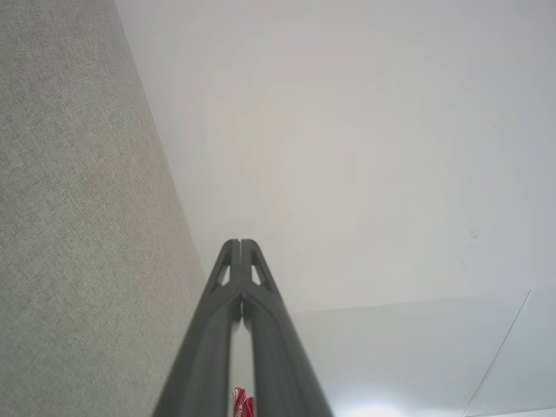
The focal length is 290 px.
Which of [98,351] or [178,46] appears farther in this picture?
[178,46]

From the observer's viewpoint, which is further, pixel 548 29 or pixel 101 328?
pixel 548 29

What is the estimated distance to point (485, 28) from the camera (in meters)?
0.453

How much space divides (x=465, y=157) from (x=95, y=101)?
23.85 inches

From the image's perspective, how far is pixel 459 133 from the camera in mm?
539

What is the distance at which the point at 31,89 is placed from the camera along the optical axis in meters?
0.160

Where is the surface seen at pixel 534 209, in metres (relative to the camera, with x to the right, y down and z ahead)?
(0.512, 0.003, 0.610)

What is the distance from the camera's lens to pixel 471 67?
0.484 metres

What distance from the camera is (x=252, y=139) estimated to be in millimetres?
540

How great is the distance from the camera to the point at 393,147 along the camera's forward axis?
55.3cm

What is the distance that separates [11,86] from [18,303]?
128 mm

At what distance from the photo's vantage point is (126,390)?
22.4cm

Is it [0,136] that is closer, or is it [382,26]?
[0,136]

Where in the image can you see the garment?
[242,403]

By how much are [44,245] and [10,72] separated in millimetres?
108

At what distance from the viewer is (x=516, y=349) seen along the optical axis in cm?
77.3

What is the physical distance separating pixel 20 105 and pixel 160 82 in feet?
1.266

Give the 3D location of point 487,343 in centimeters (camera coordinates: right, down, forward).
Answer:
(53.2, 34.3, 77.0)
